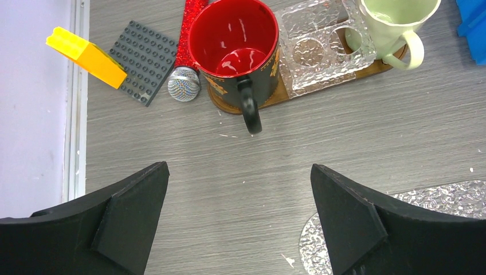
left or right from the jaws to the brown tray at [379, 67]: right
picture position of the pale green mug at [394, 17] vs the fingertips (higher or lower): higher
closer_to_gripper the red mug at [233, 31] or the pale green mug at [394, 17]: the red mug
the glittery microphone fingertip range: 26.3 cm
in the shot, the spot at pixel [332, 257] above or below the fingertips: below
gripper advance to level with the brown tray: 22.5 cm
